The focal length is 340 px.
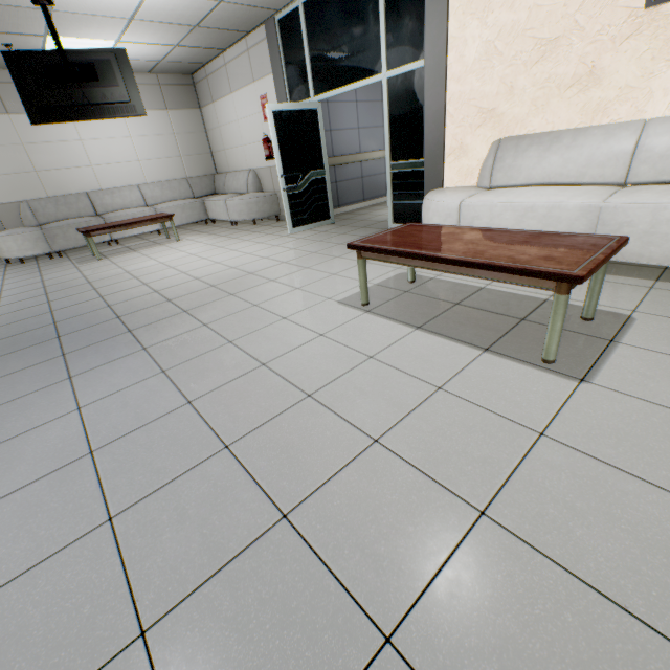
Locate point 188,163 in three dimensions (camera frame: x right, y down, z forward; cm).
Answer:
(-378, -443, 868)

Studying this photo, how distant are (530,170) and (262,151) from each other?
574cm

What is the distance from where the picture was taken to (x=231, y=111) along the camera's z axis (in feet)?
24.7

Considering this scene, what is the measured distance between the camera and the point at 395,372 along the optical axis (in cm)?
196

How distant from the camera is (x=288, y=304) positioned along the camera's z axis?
3109 millimetres

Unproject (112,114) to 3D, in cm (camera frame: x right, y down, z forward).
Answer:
(-331, -328, 499)

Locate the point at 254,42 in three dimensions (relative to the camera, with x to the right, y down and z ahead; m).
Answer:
(-1.47, -5.36, 6.13)

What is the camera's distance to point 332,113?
6.80 meters

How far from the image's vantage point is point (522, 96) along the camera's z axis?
3.46m

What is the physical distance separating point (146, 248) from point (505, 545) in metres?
7.36

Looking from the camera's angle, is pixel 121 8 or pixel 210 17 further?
pixel 210 17

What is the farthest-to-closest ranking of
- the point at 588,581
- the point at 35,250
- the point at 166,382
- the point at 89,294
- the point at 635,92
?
the point at 35,250
the point at 89,294
the point at 635,92
the point at 166,382
the point at 588,581

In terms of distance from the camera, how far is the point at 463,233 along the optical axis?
2.47 m

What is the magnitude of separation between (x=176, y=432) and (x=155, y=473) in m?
0.25

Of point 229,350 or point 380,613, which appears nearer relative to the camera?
point 380,613

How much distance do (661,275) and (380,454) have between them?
2.89 m

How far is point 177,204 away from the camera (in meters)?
7.99

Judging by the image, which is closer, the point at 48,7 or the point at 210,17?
the point at 48,7

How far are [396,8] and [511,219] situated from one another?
321 centimetres

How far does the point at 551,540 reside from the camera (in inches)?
41.9

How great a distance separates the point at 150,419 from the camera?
6.07 ft

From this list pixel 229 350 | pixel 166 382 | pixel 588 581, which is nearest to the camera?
pixel 588 581

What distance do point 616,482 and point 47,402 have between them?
9.79 ft
